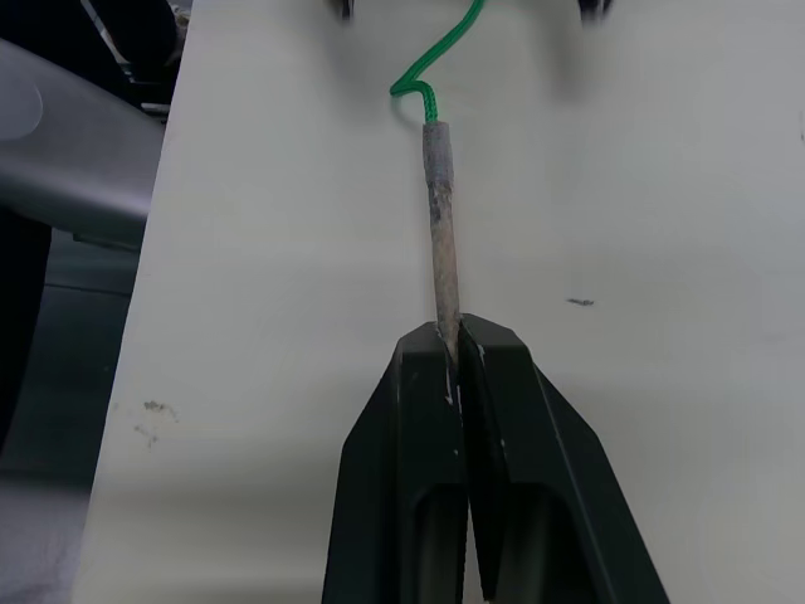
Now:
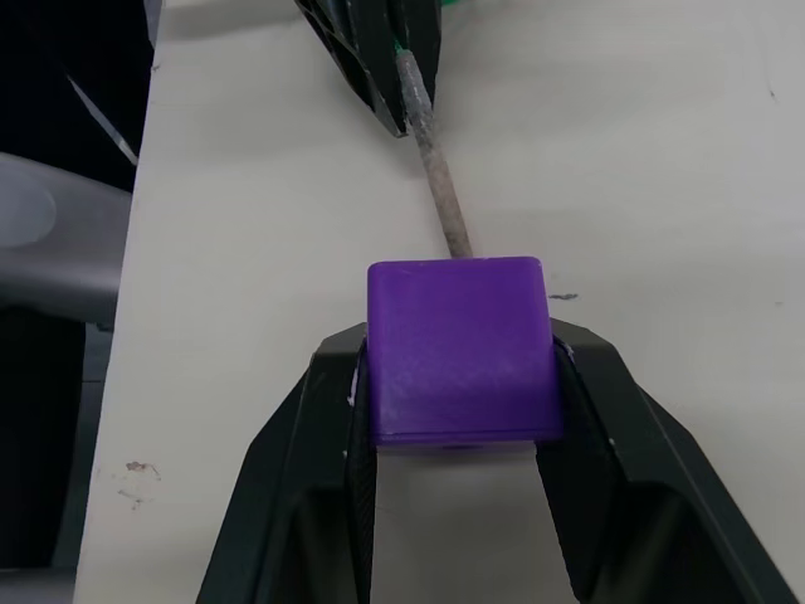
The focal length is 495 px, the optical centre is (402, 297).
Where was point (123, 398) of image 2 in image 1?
[144, 337]
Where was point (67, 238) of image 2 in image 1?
[55, 140]
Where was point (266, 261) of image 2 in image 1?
[298, 220]
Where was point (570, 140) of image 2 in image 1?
[608, 149]
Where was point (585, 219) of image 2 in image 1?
[610, 231]
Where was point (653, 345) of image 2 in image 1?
[652, 361]
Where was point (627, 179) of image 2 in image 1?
[654, 198]
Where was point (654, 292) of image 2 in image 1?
[661, 312]
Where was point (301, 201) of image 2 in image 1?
[339, 165]
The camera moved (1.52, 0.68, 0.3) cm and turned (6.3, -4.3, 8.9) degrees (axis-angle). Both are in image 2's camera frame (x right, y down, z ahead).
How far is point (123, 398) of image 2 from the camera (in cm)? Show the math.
Same point in image 1: (144, 337)
Lens distortion: small
Without the rotation = (144, 337) rotated by (-6.3, 4.3, -8.9) degrees = (198, 426)
Shift in x = 198 − 123 = 75 px
Pixels from centre = 198 − 402 = -204 px
Depth = (focal length × move right − pixels from centre × move ahead) ÷ shift = (495 × 1.52 − (-204) × 0.3) ÷ 75 = (752.4 − (-61.2)) ÷ 75 = 813.6 ÷ 75 = 10.8 cm
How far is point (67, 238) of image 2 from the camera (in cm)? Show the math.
Same point in image 1: (55, 140)
Lens distortion: small
Without the rotation = (55, 140) rotated by (-6.3, 4.3, -8.9) degrees = (100, 252)
Shift in x = 100 − 67 = 33 px
Pixels from centre = 100 − 402 = -302 px
Depth = (focal length × move right − pixels from centre × move ahead) ÷ shift = (495 × 1.52 − (-302) × 0.3) ÷ 33 = (752.4 − (-90.6)) ÷ 33 = 843 ÷ 33 = 25.5 cm
